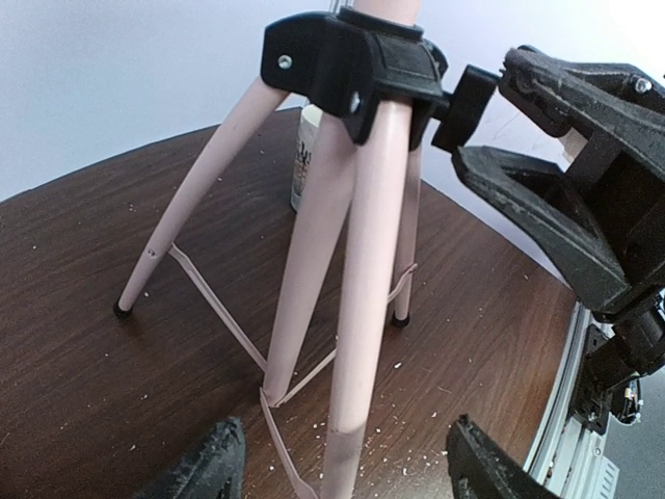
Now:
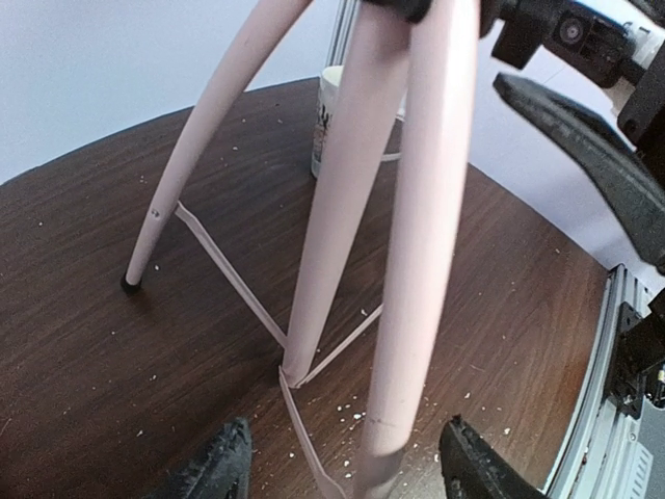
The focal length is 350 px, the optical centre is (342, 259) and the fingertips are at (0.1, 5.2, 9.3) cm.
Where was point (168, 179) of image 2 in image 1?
[165, 226]
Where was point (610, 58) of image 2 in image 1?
[562, 112]
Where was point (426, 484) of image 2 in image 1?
[395, 495]
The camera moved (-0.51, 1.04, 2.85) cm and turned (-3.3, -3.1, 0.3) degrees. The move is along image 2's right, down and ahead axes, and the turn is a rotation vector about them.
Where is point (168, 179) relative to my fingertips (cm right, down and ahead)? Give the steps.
Same point in image 1: (165, 226)
Lens distortion: too large to triangulate
Depth by eye ~ 15.7 cm
Right of the camera ~ -8.7 cm
Down from the camera ~ -4.0 cm
From the fingertips = (right, down, depth) - fingertips = (-8.7, -4.0, 15.7) - (0.1, 5.2, 9.3) = (-8.8, -9.2, 6.4) cm
Between the fingers? no
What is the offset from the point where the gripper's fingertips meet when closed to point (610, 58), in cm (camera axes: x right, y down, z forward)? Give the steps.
Same point in image 1: (562, 112)
Lens distortion: too large to triangulate
Depth by eye ~ 11.8 cm
Right of the camera ~ 13.3 cm
Down from the camera ~ -9.9 cm
From the fingertips = (right, down, depth) - fingertips = (13.3, -9.9, 11.8) - (0.1, 5.2, 9.3) = (13.2, -15.1, 2.5) cm
Between the fingers? no
